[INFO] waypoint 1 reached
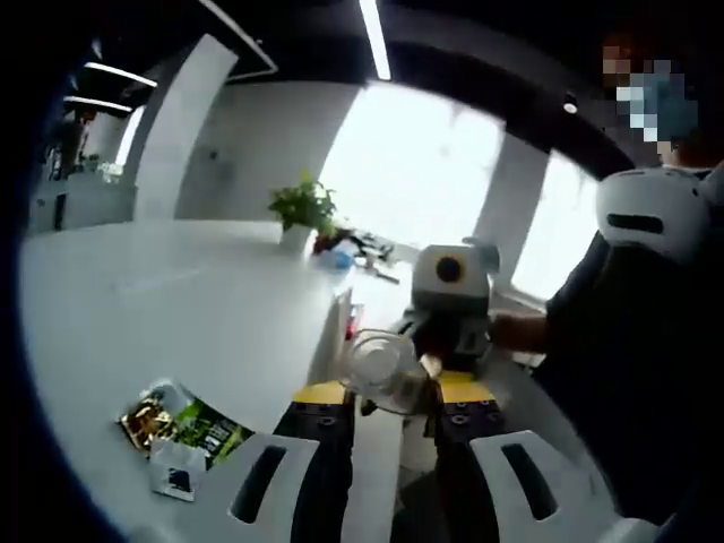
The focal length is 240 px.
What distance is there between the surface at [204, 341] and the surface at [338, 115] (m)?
2.629m
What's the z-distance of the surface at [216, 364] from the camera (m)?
0.263m
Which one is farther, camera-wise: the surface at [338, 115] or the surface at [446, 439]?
The surface at [338, 115]
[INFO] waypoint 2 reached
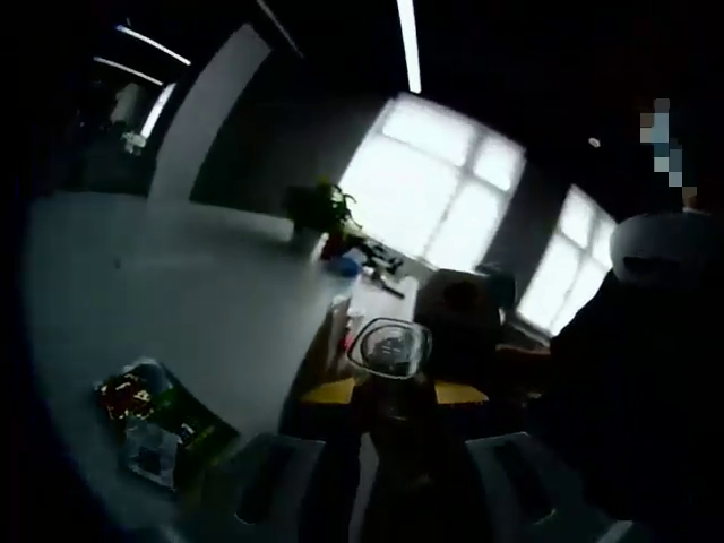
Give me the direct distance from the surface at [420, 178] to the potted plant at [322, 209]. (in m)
1.586m
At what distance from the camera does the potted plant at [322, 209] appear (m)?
1.017m
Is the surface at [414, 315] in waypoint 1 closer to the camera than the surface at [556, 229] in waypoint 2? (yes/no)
Yes
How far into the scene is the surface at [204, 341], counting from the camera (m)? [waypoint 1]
0.291m
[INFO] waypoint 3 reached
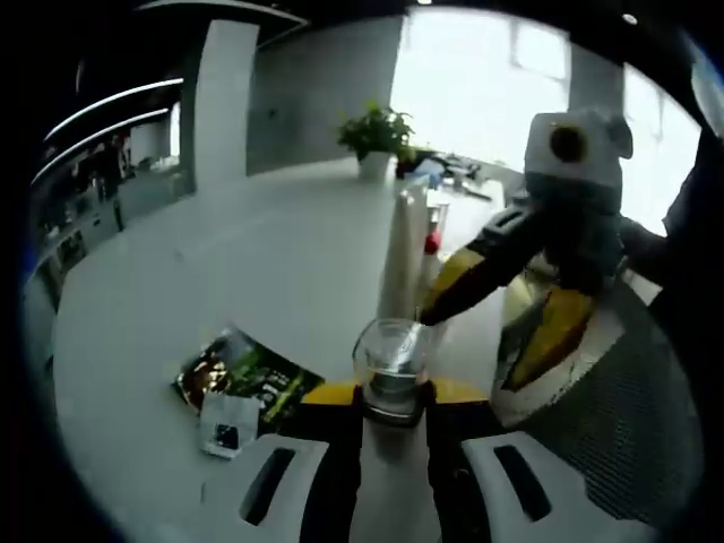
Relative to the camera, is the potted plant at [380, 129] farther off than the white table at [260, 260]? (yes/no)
Yes
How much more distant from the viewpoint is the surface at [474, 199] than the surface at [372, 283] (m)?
0.533m
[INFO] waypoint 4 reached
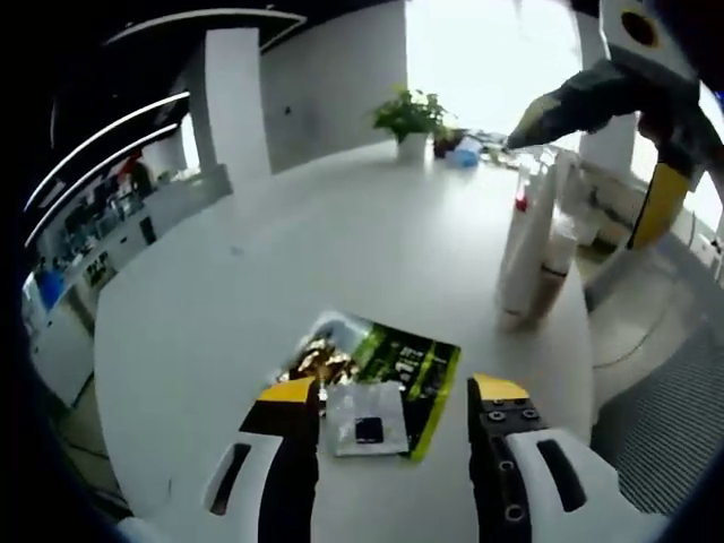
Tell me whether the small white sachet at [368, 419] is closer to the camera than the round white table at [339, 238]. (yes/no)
Yes
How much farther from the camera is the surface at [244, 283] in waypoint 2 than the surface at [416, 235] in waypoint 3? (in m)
0.339m
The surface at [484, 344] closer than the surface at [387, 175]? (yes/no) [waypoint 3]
Yes
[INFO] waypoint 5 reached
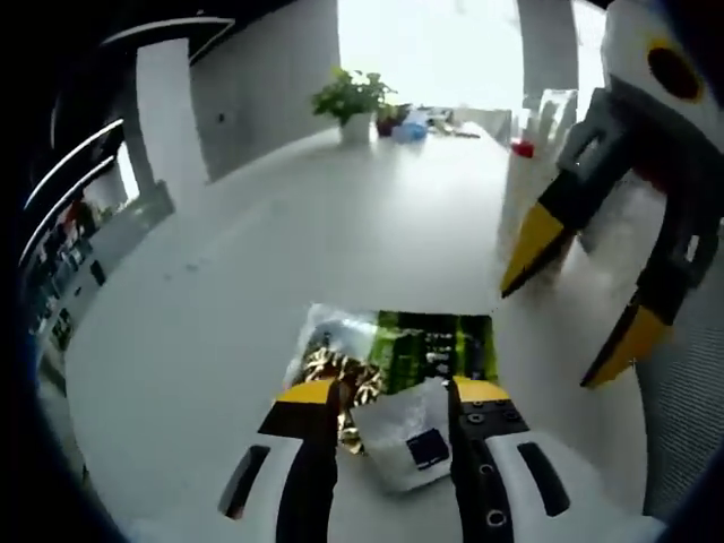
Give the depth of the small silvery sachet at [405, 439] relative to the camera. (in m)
0.123m
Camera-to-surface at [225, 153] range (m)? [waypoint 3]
1.930m
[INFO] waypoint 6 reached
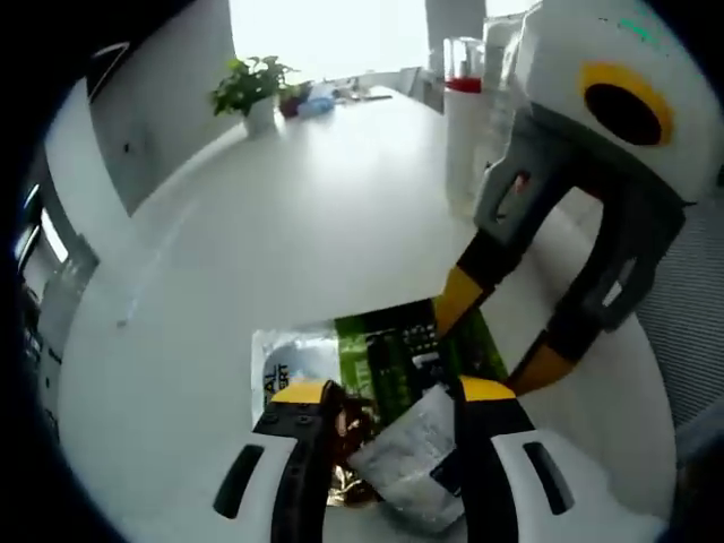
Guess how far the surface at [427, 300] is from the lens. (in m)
0.159m
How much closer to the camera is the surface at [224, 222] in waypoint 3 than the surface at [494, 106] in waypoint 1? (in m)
1.507m
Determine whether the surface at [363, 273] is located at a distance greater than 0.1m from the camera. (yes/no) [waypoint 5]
Yes
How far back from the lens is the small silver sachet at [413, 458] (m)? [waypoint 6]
0.095m
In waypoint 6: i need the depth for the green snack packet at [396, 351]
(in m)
0.137m
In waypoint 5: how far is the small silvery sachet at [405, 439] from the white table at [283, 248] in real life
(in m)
0.270m
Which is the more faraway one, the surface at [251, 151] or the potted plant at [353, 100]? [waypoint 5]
The surface at [251, 151]
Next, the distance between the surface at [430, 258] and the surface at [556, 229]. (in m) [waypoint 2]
1.526m
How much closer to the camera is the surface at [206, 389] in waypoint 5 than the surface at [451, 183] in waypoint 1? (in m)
2.109m
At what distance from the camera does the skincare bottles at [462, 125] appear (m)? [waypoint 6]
0.149m
